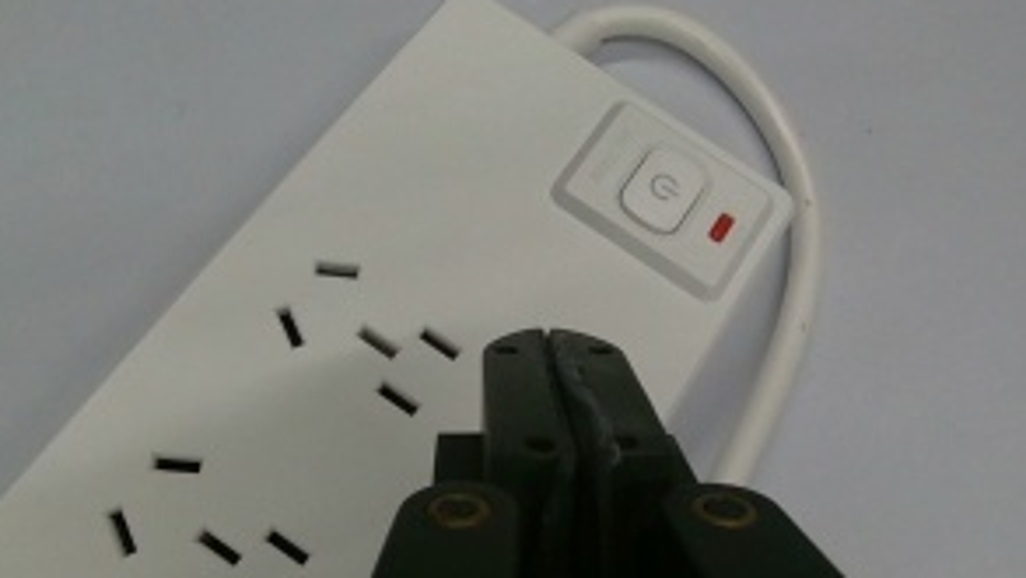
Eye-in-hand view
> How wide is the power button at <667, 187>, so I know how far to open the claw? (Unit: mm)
About 12 millimeters
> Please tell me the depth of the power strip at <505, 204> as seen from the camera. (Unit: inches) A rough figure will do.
About 6 inches
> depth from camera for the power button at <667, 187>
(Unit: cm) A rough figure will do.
About 15 centimeters
